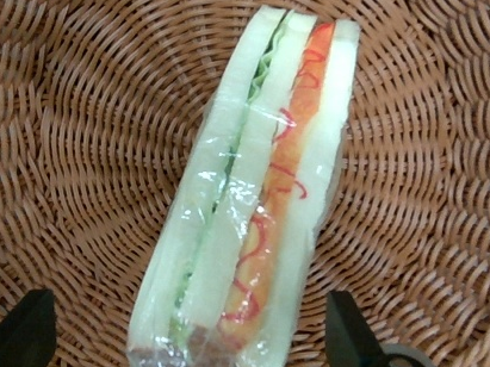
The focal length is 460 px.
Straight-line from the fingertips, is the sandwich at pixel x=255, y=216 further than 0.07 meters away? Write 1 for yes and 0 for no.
0
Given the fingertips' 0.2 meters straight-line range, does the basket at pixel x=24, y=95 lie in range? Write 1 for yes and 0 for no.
1
